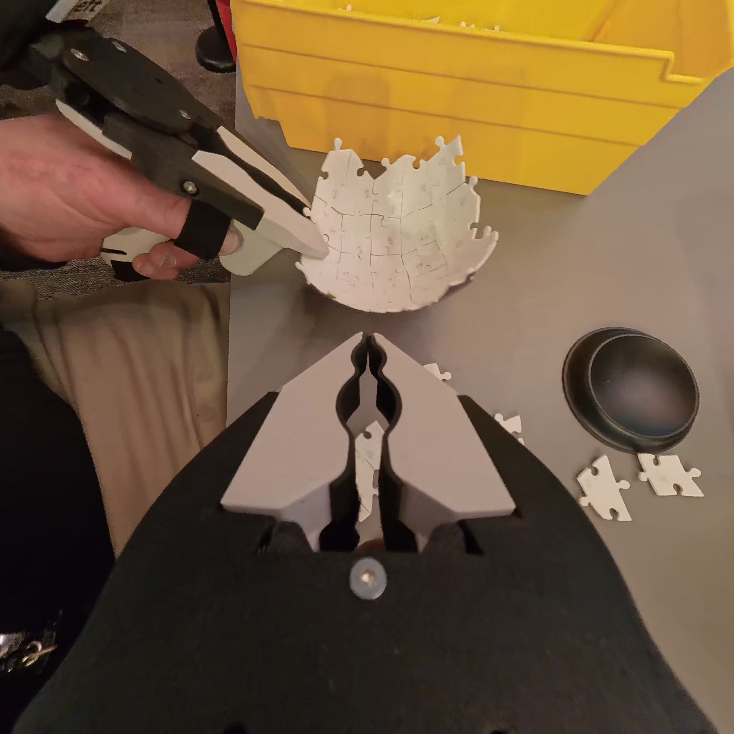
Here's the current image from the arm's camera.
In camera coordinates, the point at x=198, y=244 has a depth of 18.0 cm.
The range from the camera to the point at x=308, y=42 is 18.8 cm.
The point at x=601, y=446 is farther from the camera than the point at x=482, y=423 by 12.2 cm.
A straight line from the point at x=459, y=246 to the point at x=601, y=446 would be 16.4 cm long.
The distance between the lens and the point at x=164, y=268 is 20.9 cm.
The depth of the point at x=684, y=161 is 26.8 cm.
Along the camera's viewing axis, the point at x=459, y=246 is 19.0 cm out.
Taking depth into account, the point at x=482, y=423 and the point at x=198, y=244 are 18.3 cm apart.
